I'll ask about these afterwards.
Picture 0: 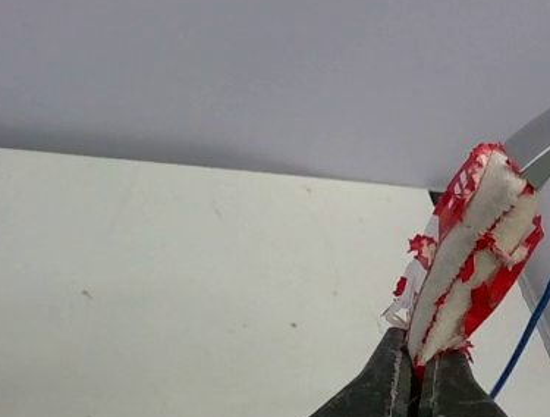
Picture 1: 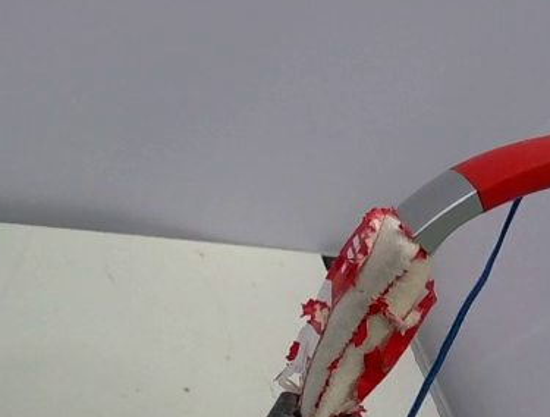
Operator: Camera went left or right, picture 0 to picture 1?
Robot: right
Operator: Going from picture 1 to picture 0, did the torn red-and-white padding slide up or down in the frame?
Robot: up
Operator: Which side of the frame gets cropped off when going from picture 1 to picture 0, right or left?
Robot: right
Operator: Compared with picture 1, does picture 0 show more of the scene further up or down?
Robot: down
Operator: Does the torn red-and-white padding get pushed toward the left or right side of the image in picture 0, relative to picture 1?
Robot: right
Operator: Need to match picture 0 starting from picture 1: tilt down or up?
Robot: down
